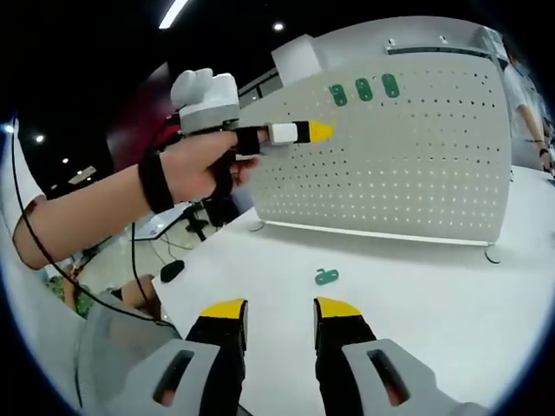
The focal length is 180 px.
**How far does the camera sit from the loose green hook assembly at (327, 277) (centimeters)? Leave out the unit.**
31.4

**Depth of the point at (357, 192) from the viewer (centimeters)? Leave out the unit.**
36.8

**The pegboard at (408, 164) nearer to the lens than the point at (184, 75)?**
No.

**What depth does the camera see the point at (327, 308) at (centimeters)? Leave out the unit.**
8.8

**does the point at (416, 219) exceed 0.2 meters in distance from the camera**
Yes.

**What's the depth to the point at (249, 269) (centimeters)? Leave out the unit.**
42.8

